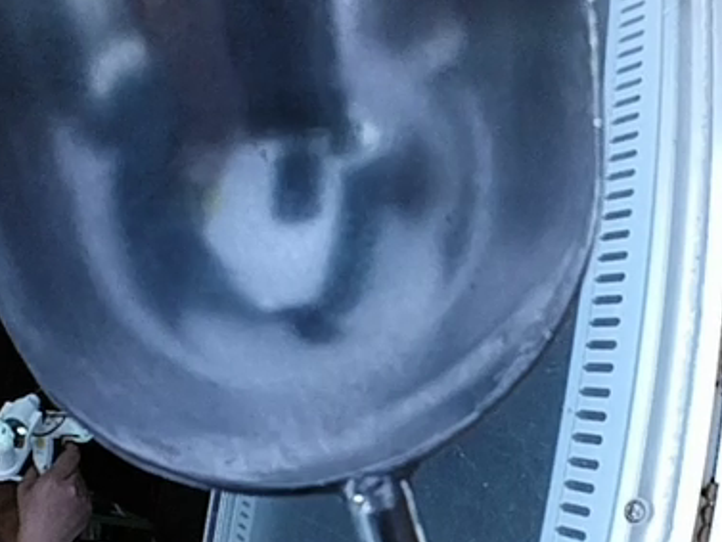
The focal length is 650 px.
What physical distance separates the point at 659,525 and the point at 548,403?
0.088m

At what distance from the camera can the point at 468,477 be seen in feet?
1.100

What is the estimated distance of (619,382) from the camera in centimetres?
27.3

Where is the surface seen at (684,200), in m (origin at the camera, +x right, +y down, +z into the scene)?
(0.147, -0.035, 0.270)

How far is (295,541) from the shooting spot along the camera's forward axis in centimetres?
47.0

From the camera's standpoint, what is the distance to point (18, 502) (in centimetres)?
74.5

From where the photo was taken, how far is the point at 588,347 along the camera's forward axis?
0.966ft

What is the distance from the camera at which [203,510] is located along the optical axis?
702 mm

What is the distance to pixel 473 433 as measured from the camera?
13.45 inches

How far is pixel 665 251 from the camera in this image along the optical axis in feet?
0.892

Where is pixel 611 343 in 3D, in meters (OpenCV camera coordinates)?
(0.115, 0.033, 0.283)

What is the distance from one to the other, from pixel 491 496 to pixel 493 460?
0.064 ft

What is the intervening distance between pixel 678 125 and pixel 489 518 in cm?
22.1

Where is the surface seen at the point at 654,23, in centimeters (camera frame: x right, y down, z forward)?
(15.7, -13.9, 31.5)

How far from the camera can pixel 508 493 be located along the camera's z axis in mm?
307

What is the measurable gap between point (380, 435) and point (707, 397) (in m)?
0.210

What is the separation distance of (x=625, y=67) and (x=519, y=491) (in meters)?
0.233
